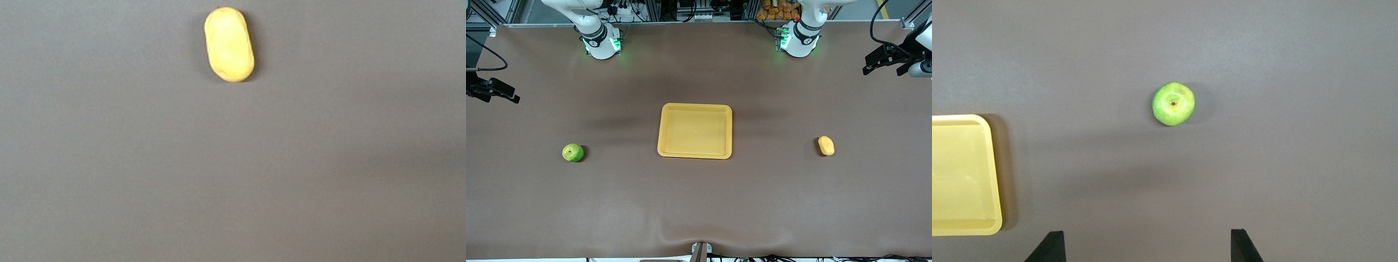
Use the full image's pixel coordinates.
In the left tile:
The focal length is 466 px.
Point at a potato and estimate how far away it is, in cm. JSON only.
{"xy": [229, 45], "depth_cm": 53.4}
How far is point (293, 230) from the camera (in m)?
0.660
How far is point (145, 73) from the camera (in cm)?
61.2
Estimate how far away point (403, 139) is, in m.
0.634
